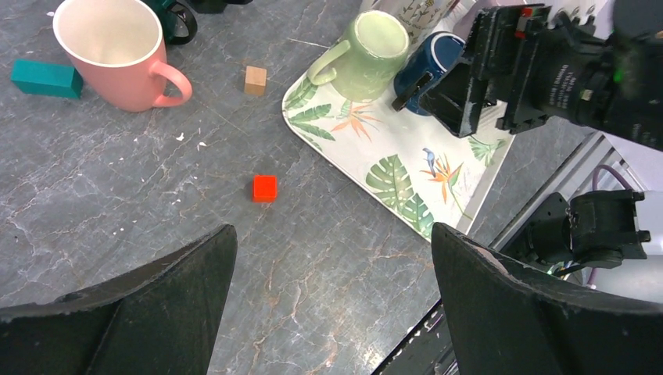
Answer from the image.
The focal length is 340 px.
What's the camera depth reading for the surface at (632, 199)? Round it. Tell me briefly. 38 cm from the camera.
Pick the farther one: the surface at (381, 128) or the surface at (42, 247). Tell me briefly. Looks like the surface at (381, 128).
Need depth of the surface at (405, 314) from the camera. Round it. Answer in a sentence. The camera is 42 cm from the surface at (405, 314).
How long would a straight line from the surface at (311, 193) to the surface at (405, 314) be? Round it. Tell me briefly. Approximately 19 cm.
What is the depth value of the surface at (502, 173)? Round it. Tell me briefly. Close to 54 cm.
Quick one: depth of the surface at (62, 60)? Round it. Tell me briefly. 37 cm.
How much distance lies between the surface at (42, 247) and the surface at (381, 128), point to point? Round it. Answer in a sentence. I'd say 40 cm.
